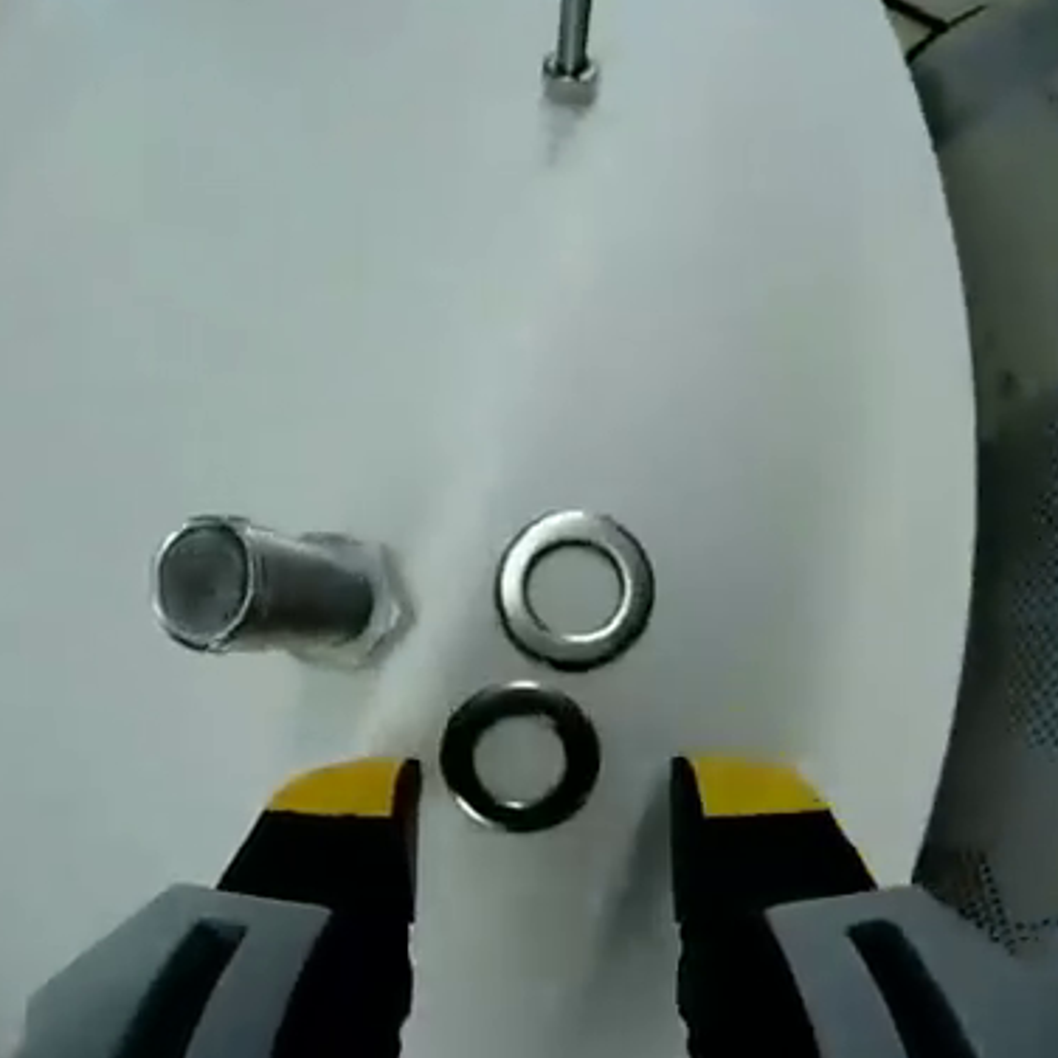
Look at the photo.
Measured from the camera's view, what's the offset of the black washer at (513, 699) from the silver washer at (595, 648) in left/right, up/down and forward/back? Left 1.9 cm; down 1.2 cm; back 0.2 cm.
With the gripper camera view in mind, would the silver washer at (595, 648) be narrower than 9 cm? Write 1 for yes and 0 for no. 1
